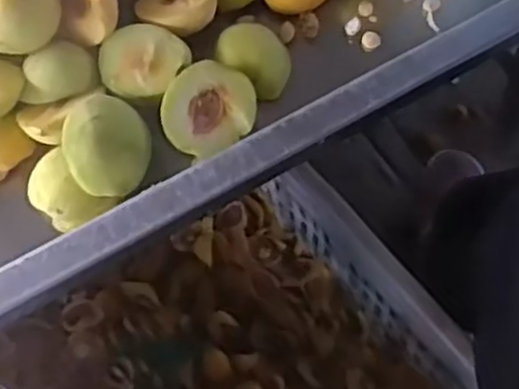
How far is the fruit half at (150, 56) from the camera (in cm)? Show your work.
Endpoints: (98, 61), (191, 61)
True span ~ 6.7 cm
Apparent span = 191 - 98 = 93 px
Focal length ~ 730 px
Distance from the camera = focal length * true span / apparent span = 730 * 6.7 / 93 = 52.6 cm
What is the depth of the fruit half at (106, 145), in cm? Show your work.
Endpoints: (104, 93), (104, 197)
True span ~ 7.0 cm
Apparent span = 197 - 93 = 104 px
Distance from the camera = focal length * true span / apparent span = 730 * 7.0 / 104 = 49.1 cm
